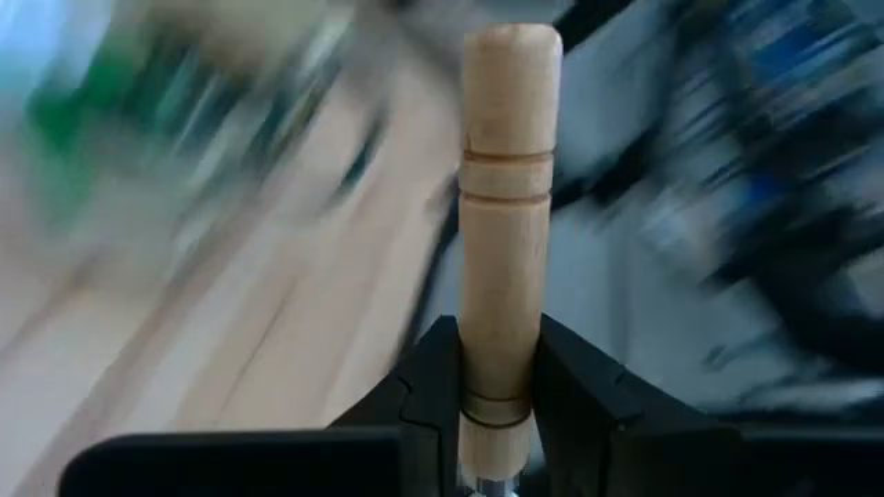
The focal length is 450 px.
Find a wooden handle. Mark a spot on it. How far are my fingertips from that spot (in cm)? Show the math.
Where the fingertips would meet: pixel (486, 330), depth: about 11.0 cm
Wooden handle: pixel (514, 53), depth: about 7.2 cm
Ahead = object depth - fingertip depth = 7.2 - 11.0 = -3.8 cm
Right of the fingertips: about 0.1 cm
Down from the fingertips: about -5.1 cm
Distance = sqrt(ahead^2 + right^2 + down^2) = sqrt((-3.8)^2 + 0.1^2 + (-5.1)^2) = 6.4 cm
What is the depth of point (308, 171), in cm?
41.4
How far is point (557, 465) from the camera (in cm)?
7.8
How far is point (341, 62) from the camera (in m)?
0.497
